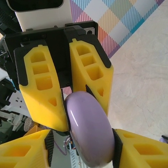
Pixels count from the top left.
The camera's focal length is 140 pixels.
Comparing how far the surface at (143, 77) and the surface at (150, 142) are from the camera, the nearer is the surface at (150, 142).
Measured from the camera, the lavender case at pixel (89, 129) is 2.8in away.
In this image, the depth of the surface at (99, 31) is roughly 28.1in.
